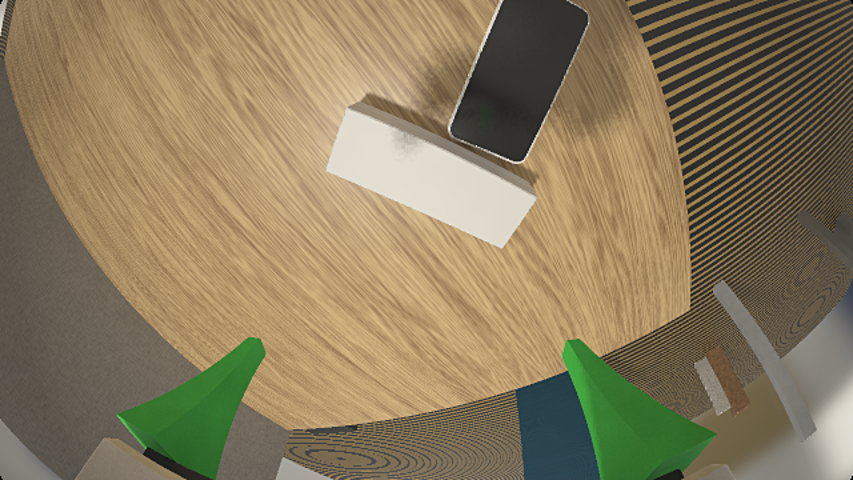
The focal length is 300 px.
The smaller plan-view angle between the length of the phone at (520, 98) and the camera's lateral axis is 70 deg.
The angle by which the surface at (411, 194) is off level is 0 deg.
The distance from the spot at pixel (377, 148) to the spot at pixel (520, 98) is 11.2 centimetres.
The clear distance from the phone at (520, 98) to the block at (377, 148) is 0.4 centimetres.
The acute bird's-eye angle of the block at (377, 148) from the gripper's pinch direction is 27 deg.
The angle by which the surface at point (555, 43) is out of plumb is 90 deg.
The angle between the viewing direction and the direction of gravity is 33 deg.
